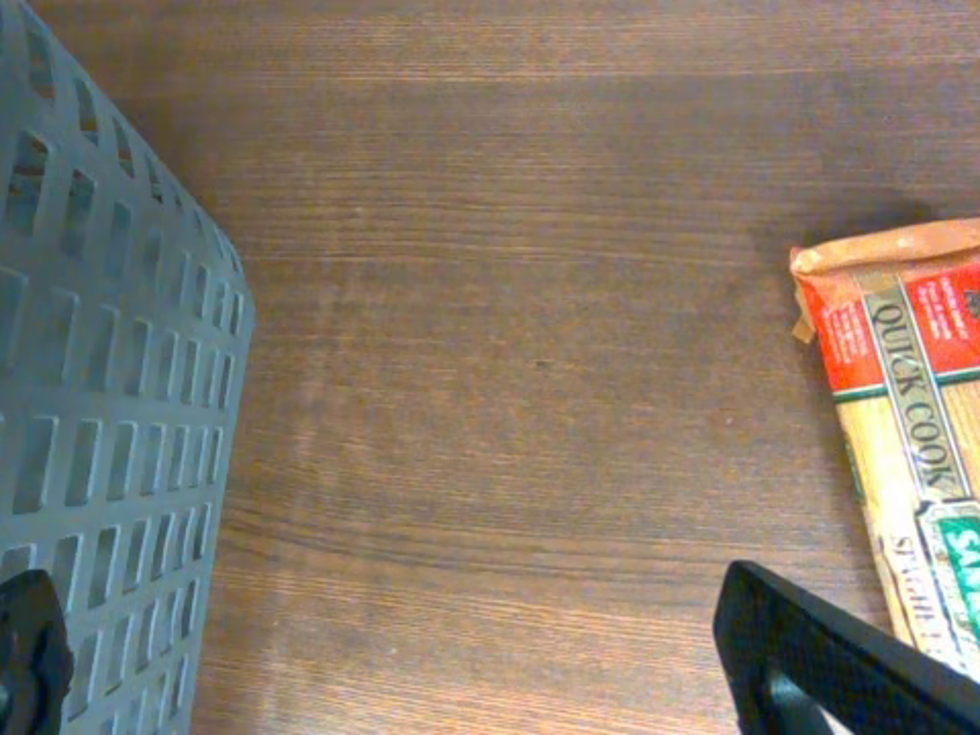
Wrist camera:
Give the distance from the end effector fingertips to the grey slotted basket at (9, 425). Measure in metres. 0.129 metres.
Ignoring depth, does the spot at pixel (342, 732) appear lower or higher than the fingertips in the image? Lower.
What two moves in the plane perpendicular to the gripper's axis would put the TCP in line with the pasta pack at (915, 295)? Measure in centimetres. Right by 23.2 centimetres, then down by 2.6 centimetres.
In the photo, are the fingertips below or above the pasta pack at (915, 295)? Below.
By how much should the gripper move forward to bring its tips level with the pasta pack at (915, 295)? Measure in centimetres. 20.7 centimetres.
